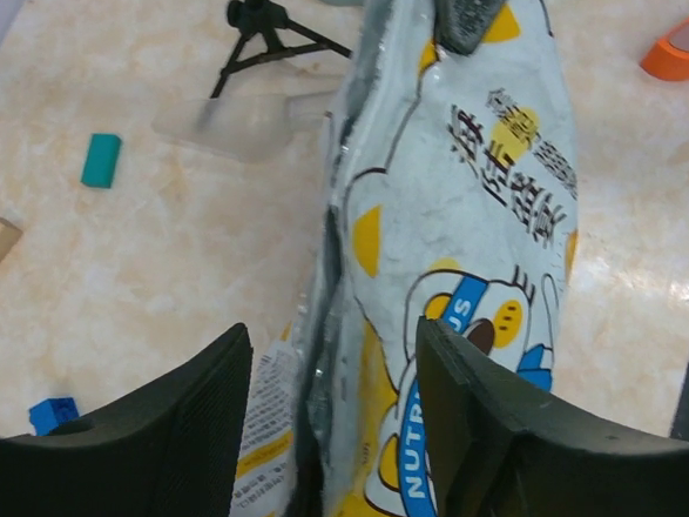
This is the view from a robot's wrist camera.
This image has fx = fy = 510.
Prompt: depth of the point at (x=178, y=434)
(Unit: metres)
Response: 0.080 metres

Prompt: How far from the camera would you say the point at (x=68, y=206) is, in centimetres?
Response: 47.3 centimetres

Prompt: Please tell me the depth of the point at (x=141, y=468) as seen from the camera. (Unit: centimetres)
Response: 6.5 centimetres

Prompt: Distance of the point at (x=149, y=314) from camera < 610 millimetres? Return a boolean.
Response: True

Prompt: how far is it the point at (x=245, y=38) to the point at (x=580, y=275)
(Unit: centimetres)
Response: 33.4 centimetres

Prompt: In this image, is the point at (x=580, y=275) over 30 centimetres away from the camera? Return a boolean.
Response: True

